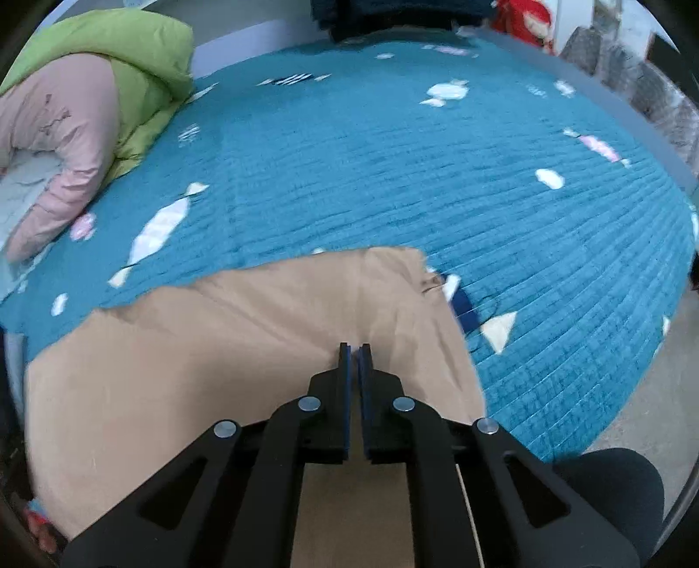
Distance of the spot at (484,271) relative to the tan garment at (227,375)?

7.6 inches

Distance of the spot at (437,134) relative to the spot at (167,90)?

23.8 inches

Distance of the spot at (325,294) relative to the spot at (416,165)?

7.6 inches

